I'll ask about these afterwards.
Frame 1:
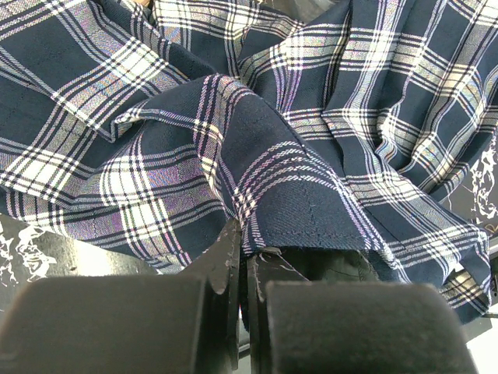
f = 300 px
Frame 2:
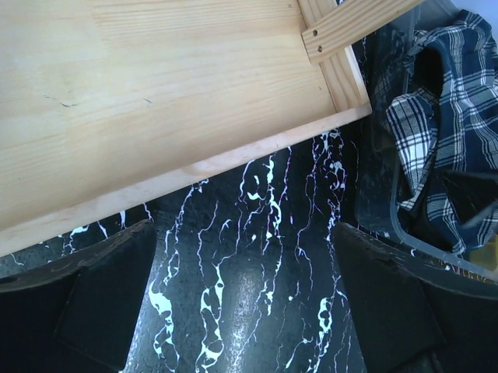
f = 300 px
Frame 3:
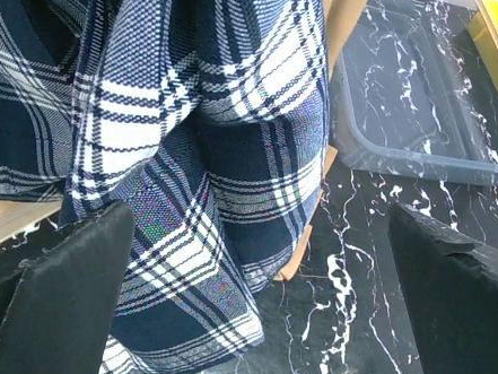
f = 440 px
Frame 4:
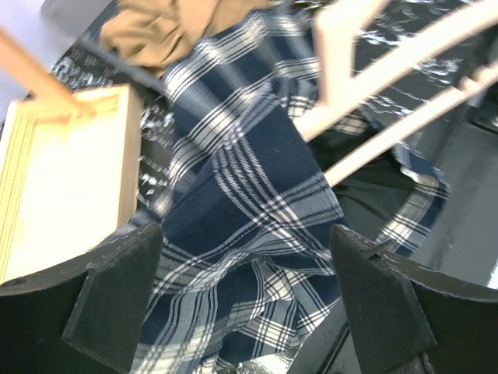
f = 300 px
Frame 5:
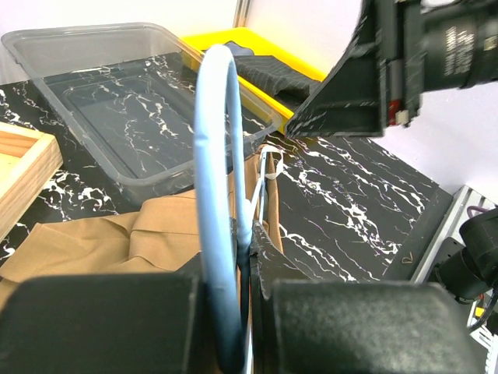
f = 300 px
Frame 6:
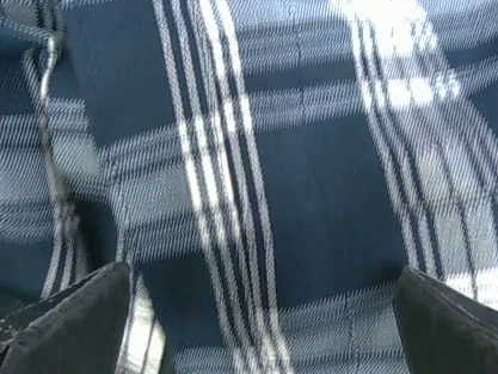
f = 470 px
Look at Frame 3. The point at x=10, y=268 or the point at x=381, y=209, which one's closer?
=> The point at x=10, y=268.
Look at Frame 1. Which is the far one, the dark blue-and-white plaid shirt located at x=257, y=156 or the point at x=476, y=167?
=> The point at x=476, y=167.
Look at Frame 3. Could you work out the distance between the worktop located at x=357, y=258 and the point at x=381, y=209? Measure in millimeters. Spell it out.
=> Seventy-eight millimetres.
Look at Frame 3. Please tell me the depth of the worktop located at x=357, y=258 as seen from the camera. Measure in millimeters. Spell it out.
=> Four hundred ninety-four millimetres.
